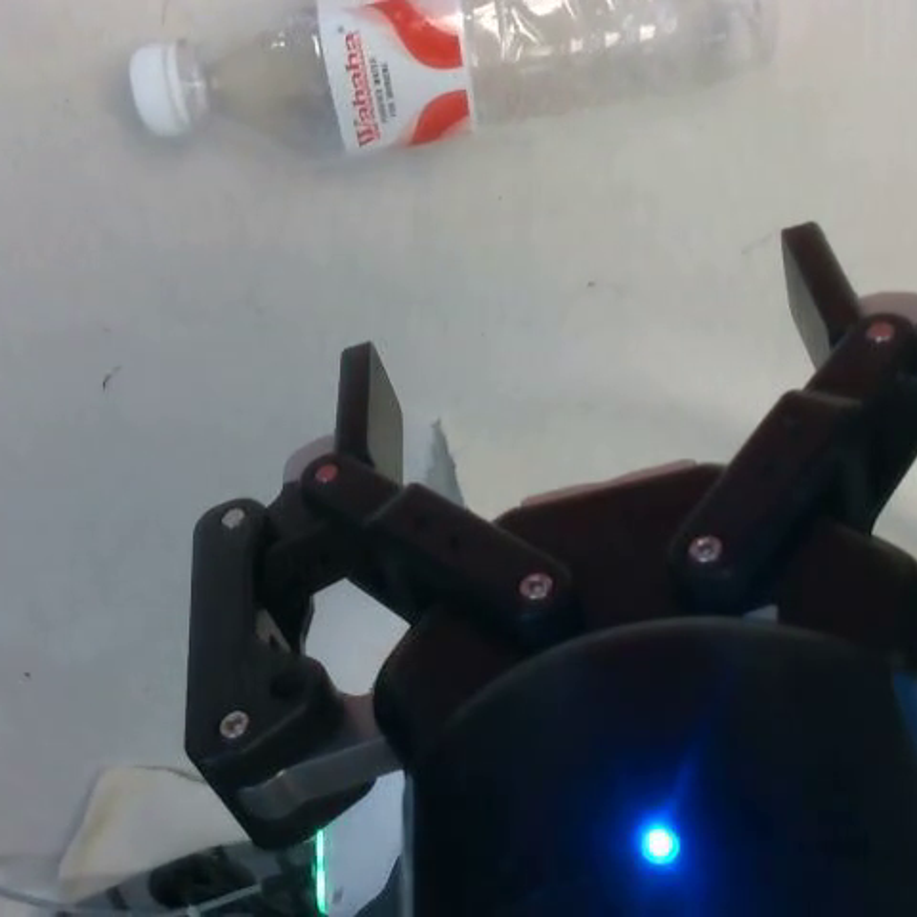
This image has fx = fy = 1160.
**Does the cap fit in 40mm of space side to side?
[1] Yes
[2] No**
1

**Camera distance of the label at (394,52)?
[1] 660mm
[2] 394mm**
2

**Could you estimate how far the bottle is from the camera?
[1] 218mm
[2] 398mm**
2

